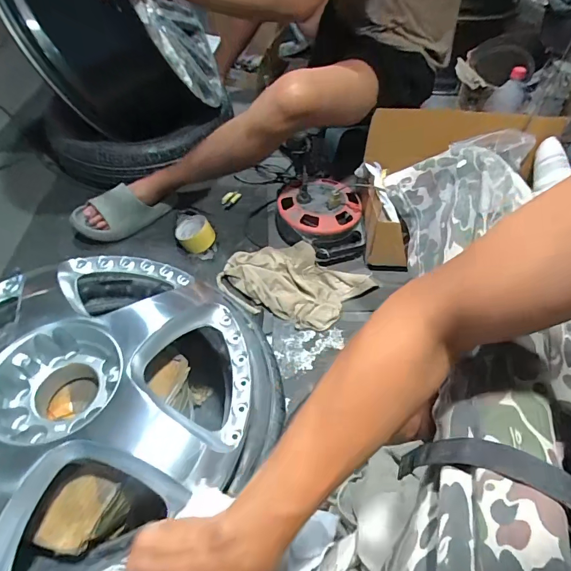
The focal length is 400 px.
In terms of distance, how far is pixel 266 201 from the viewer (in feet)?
3.698

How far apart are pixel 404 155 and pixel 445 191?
1.860 ft

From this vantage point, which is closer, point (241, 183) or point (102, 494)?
point (102, 494)

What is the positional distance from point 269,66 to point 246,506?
1632mm

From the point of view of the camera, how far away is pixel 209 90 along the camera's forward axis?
3.684 feet

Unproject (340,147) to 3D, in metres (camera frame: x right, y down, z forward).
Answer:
(0.142, -0.358, 1.043)

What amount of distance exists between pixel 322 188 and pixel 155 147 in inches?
17.77

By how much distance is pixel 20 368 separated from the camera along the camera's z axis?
0.488m

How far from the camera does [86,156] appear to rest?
1049 millimetres

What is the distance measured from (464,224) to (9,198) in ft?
4.009

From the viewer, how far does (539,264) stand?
24.3cm

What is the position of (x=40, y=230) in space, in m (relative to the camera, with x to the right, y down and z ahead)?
(-0.607, -0.137, 0.995)

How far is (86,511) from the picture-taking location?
0.439 m

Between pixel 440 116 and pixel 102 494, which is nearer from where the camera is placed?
pixel 102 494

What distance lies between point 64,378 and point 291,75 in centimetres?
61.6

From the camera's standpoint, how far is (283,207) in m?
0.970

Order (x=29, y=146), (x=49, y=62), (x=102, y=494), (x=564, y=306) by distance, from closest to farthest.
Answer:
(x=564, y=306) → (x=102, y=494) → (x=49, y=62) → (x=29, y=146)

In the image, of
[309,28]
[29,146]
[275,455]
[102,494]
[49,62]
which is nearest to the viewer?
[275,455]

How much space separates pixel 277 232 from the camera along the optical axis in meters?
1.024

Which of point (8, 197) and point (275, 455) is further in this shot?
point (8, 197)

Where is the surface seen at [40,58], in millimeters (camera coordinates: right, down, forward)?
(-518, -482, 851)

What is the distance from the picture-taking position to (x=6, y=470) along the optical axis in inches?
16.93

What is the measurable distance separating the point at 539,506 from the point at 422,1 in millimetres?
974
